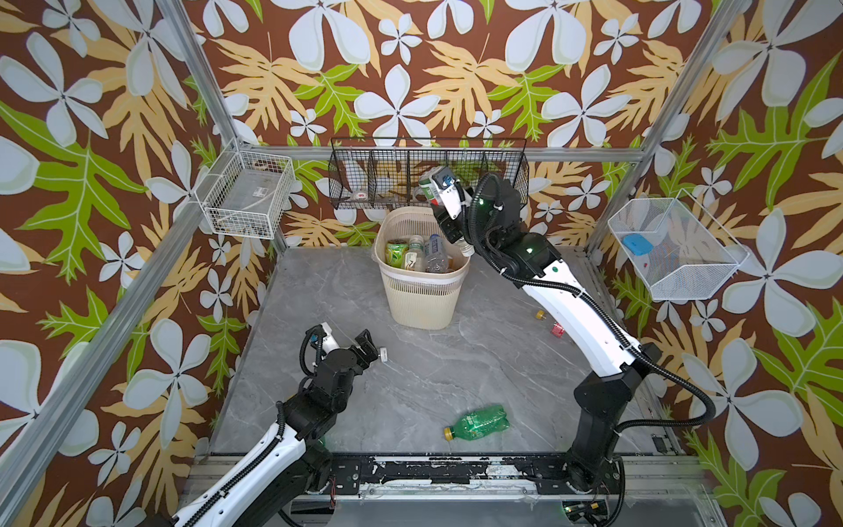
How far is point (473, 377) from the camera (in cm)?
91.8
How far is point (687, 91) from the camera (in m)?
0.801
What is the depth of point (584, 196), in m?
1.086
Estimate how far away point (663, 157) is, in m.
0.900
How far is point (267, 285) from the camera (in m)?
1.165
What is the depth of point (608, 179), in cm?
103.3
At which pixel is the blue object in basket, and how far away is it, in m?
(636, 243), 0.874 m
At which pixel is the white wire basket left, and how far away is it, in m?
(246, 193), 0.870 m
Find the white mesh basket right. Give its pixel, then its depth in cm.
(677, 251), 83.4 cm
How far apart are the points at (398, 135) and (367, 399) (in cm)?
74.5
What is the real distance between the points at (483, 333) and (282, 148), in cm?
82.2
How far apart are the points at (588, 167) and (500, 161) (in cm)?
29.2
